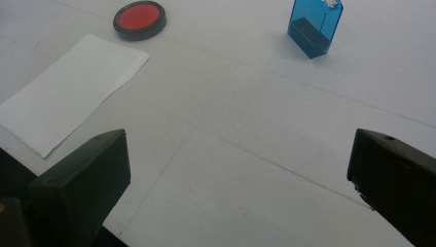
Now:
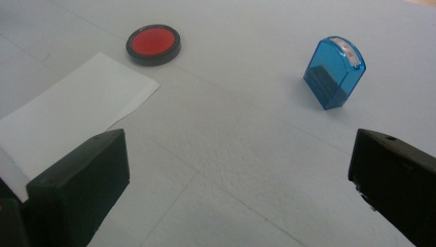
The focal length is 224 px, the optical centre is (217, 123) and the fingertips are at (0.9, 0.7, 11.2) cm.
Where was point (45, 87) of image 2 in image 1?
[40, 72]
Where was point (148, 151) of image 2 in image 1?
[145, 114]
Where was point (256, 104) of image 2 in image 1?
[244, 61]
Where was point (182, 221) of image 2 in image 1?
[184, 169]
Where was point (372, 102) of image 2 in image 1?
[355, 46]
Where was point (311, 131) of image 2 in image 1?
[298, 78]
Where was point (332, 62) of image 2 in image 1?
[311, 9]
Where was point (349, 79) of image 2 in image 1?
[328, 21]
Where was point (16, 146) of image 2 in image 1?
[19, 125]
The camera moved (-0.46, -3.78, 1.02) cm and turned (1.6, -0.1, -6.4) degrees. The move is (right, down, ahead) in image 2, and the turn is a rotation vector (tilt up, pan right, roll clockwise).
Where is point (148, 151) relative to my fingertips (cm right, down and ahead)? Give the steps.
Match in image 1: (145, 114)
Lens distortion: small
With the camera's turn undone = (145, 114) rotated by (-1.6, 0.1, 6.4) degrees = (147, 112)
Shift in y = 112 - 151 = -39 px
Pixels from centre = 112 - 123 = -11 px
Depth = (focal length * move down - pixels from centre * move ahead) / shift = (224 * (-3.78) - (-11) * 1.02) / (-39) = (-846.72 - (-11.22)) / (-39) = -835.5 / (-39) = 21.4 cm
Right of the camera = (x - centre x) * depth / focal length = (148 - 217) * 21.4 / 224 = -6.6 cm
Down from the camera = (y - centre y) * depth / focal length = (151 - 123) * 21.4 / 224 = 2.7 cm
From the fingertips = (right, down, depth) - fingertips = (-6.6, 2.7, 21.4) - (0.9, 0.7, 11.2) = (-7.5, 2.0, 10.2) cm
Between the fingers? no
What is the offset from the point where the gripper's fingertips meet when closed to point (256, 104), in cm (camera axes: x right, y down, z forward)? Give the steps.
Match in image 1: (244, 61)
Lens distortion: small
With the camera's turn undone = (244, 61) rotated by (-1.6, 0.1, 6.4) degrees = (251, 71)
Shift in y = 71 - 104 = -33 px
Pixels from centre = 71 - 123 = -52 px
Depth = (focal length * move down - pixels from centre * move ahead) / shift = (224 * (-3.78) - (-52) * 1.02) / (-33) = (-846.72 - (-53.04)) / (-33) = -793.68 / (-33) = 24.1 cm
Right of the camera = (x - centre x) * depth / focal length = (256 - 217) * 24.1 / 224 = 4.2 cm
Down from the camera = (y - centre y) * depth / focal length = (104 - 123) * 24.1 / 224 = -2.0 cm
From the fingertips = (right, down, depth) - fingertips = (4.2, -2.0, 24.1) - (0.9, 0.7, 11.2) = (3.3, -2.7, 12.9) cm
Between the fingers? no
